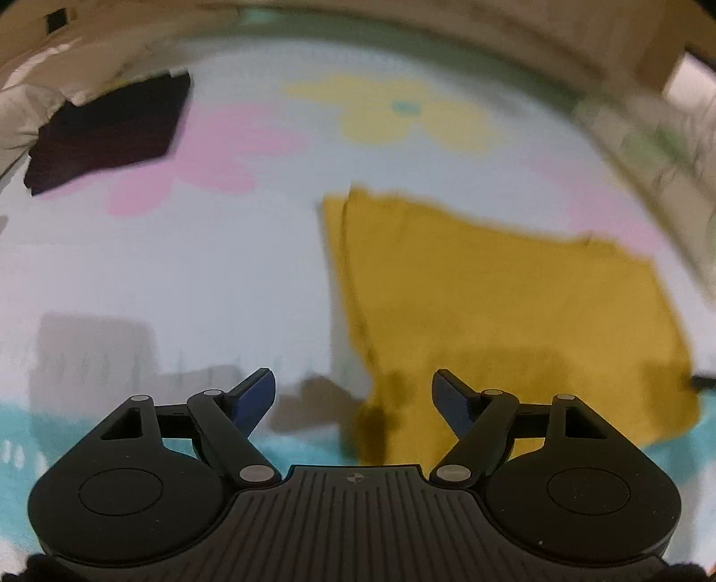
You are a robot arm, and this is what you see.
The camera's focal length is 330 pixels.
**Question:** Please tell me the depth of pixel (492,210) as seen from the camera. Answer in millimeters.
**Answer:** ~300 mm

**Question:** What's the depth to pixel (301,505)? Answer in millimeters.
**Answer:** ~55 mm

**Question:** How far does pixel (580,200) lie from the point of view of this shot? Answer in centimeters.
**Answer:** ~36.8 cm

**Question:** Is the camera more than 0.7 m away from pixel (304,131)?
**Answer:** nope

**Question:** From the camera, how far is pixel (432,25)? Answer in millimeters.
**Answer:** ~681 mm

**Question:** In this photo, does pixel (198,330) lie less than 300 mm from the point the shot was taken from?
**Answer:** yep

